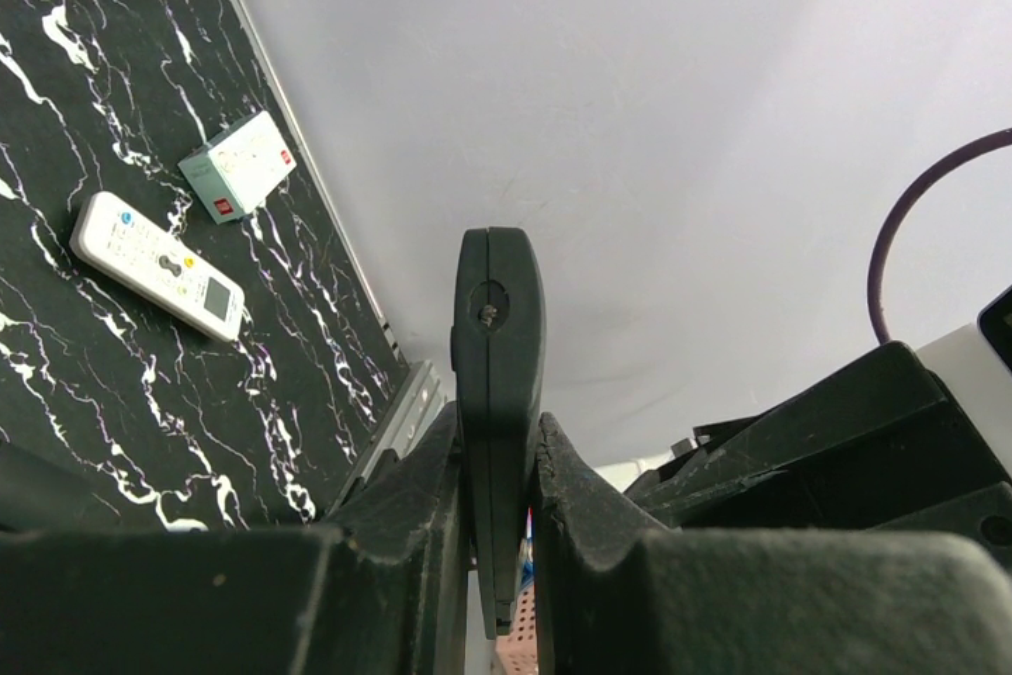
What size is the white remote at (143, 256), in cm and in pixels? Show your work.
Actual span ≈ 13.0 cm
Edge pixels: (81, 215), (240, 321)
Apparent span = √((240 - 81)² + (321 - 215)²) = 191 px
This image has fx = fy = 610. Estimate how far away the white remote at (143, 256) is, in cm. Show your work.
Depth = focal length · actual span / apparent span = 610 · 13.0 / 191 = 41.5 cm
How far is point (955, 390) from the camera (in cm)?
19.0
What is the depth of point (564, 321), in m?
0.790
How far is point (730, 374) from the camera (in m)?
0.795
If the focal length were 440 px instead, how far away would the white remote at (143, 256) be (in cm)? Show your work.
Depth = focal length · actual span / apparent span = 440 · 13.0 / 191 = 29.9 cm
